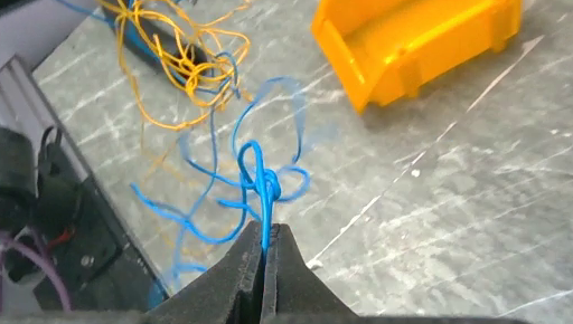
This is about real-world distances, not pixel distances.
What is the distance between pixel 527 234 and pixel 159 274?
0.353 metres

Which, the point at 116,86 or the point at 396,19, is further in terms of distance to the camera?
the point at 116,86

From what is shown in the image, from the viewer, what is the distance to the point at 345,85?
0.473 m

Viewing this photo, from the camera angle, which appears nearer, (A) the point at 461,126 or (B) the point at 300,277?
(B) the point at 300,277

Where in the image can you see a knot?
(257,179)

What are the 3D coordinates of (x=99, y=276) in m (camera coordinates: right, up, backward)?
(-0.205, -0.126, -0.528)

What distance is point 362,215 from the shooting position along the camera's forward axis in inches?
17.77

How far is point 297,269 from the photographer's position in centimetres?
10.1

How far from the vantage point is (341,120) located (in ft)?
1.627

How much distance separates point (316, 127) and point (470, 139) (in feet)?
0.495

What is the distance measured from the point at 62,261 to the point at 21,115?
24.8cm

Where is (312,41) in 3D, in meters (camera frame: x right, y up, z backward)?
(0.029, 0.134, -0.546)

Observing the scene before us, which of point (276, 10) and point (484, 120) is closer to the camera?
point (484, 120)

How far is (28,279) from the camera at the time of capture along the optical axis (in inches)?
21.89

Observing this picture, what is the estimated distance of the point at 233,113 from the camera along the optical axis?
54.8 cm

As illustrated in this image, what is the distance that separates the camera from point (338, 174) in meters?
0.474

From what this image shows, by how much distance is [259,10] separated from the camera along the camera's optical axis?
592mm

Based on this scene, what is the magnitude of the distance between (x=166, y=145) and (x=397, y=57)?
28.9cm
